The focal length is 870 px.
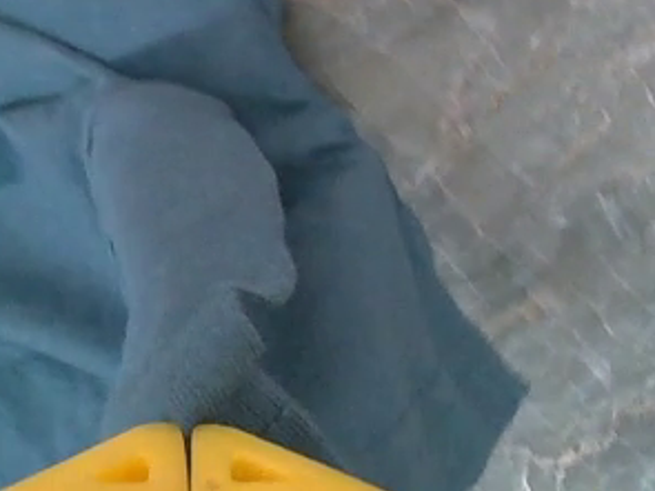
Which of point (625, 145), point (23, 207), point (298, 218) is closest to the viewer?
point (298, 218)

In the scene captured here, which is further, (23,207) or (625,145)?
(23,207)

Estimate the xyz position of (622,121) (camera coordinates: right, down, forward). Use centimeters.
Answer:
(8.2, -3.5, 25.4)

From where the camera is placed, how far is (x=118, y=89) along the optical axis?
247 mm

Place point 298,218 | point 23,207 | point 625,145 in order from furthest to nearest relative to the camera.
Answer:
point 23,207 → point 625,145 → point 298,218

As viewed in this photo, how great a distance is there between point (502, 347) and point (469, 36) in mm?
92

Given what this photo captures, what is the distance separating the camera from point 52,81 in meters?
0.267

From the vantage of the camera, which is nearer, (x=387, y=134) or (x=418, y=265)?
(x=418, y=265)

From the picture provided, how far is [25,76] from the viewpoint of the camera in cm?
26.8

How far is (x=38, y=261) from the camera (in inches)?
10.89

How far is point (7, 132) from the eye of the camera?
0.269 m

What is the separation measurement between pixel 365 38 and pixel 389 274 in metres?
0.088

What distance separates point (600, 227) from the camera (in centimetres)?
25.7

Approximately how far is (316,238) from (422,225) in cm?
5.5

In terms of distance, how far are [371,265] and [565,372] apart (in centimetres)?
7.2

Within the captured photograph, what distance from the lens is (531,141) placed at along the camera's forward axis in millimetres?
261

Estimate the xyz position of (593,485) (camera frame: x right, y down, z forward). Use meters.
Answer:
(0.071, 0.064, 0.259)

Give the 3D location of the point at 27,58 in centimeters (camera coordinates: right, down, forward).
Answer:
(-9.6, -6.0, 26.6)

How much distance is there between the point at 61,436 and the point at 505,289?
0.487ft

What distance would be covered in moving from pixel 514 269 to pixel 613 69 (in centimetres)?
6.3

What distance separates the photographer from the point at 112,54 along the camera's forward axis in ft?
0.876

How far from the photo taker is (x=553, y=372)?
26.1cm
